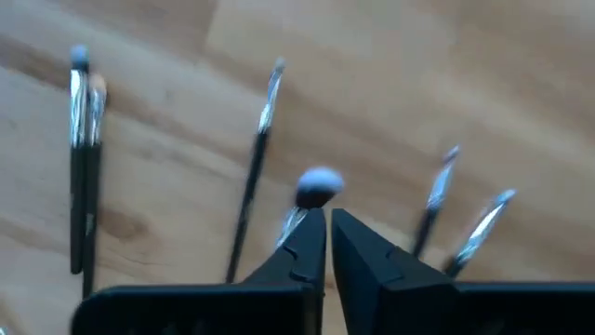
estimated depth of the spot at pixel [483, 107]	18.7 centimetres.
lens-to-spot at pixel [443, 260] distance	19.8 centimetres.
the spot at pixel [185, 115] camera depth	17.7 centimetres.
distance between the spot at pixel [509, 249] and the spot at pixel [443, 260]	4.5 centimetres.
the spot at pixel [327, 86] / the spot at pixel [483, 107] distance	9.9 centimetres.
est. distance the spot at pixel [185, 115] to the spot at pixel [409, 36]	14.0 centimetres.
